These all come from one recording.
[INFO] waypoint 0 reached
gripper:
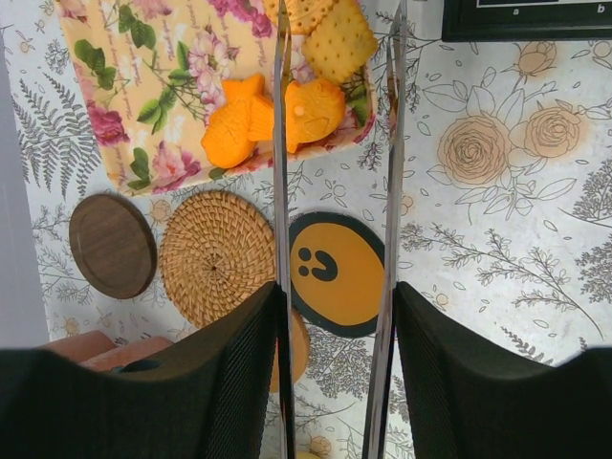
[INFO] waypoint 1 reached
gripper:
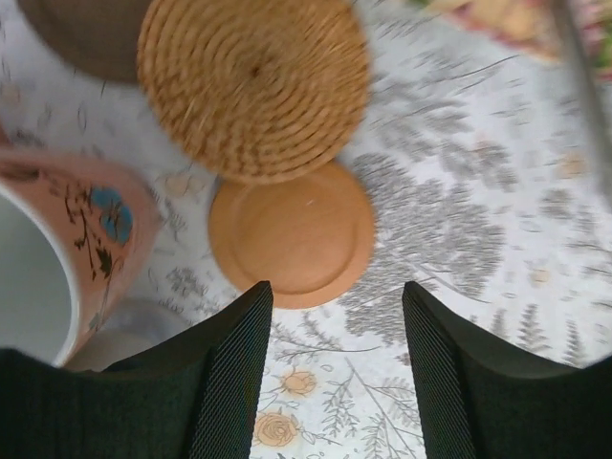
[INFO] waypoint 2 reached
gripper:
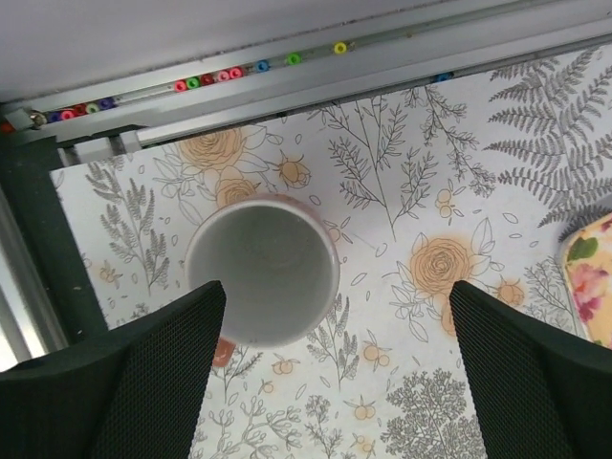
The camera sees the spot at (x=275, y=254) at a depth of twenty-seven centimetres.
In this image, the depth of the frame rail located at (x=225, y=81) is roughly twenty-nine centimetres.
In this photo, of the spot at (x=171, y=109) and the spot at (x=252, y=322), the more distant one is the spot at (x=171, y=109).
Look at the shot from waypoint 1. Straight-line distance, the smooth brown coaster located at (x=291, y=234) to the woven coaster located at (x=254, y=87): eight centimetres.
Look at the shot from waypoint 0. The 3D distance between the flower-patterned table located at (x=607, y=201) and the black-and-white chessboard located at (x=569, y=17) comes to nine centimetres.
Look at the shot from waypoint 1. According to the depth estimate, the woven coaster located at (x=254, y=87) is twenty centimetres from the camera.
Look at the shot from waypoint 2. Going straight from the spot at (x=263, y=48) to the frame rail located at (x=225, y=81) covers four centimetres.
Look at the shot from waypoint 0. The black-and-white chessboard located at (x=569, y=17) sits eighteen centimetres from the camera.
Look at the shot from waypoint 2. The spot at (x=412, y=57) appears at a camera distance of twenty-seven centimetres.
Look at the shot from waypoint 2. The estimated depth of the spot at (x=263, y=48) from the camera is twenty-nine centimetres.
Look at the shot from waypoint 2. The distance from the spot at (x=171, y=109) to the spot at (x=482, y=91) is twenty-one centimetres.
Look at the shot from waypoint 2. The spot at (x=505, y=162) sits twenty-six centimetres from the camera.
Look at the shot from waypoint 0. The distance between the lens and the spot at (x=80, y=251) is thirty-seven centimetres.
